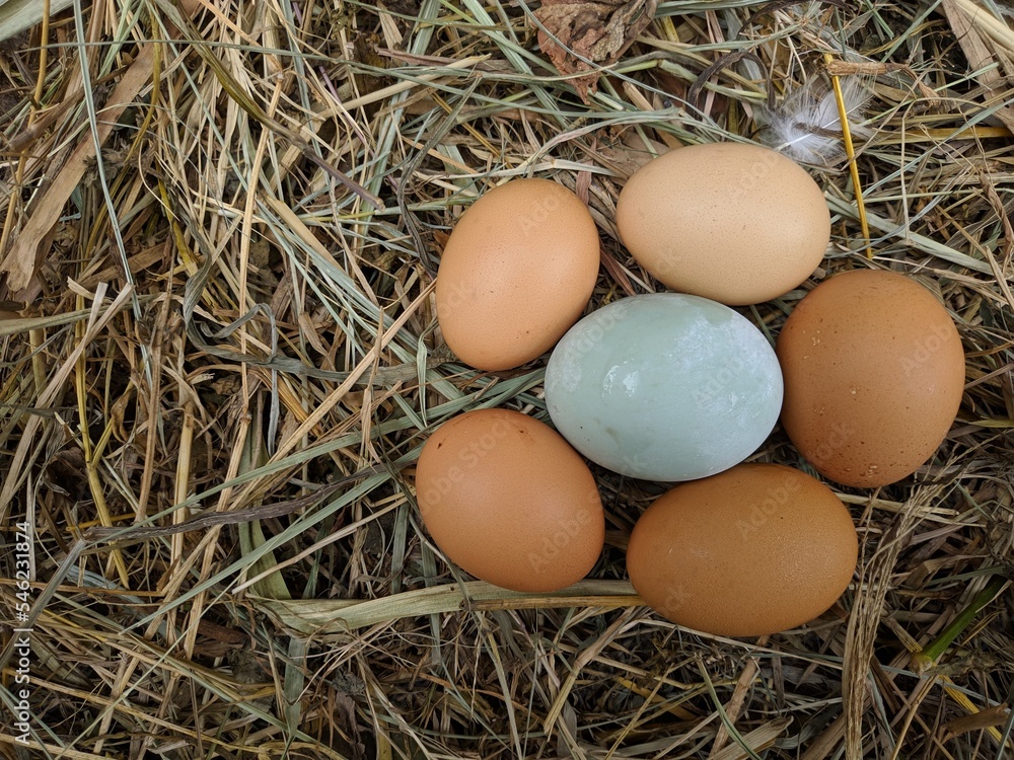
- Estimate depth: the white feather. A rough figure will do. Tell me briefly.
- It's about 21 cm away.
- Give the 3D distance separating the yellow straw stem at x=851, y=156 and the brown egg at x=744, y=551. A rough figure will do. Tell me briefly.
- Somewhere around 11 cm.
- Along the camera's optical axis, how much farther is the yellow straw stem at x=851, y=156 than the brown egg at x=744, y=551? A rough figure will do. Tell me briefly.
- Around 3 cm, I think.
